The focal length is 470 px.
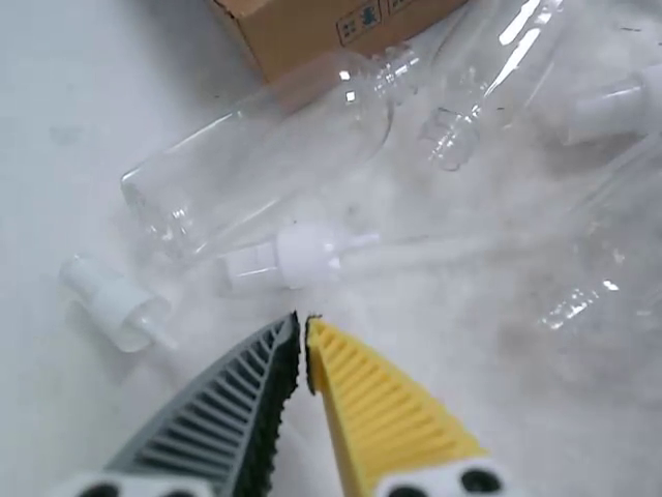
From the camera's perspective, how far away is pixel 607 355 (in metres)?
0.151

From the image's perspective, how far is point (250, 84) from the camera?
9.02 inches

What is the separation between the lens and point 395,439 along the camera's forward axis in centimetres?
8.8

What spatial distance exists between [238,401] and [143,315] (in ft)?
0.304

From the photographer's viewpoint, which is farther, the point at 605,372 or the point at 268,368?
the point at 605,372

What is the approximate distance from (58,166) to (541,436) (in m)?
0.247

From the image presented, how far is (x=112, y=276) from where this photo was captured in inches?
7.11

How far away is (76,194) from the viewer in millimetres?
230

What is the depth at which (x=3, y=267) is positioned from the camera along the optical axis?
0.732 ft

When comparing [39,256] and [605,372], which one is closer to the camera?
[605,372]

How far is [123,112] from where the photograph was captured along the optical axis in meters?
0.243

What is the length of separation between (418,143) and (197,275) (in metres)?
0.110

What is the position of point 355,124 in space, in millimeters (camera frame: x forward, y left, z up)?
(210, -10, 56)

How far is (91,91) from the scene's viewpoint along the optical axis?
0.255 meters

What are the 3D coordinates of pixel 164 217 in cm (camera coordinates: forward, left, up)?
(21.1, 7.6, 1.4)

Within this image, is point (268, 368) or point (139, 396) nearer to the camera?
point (268, 368)

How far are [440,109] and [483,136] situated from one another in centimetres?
2.3
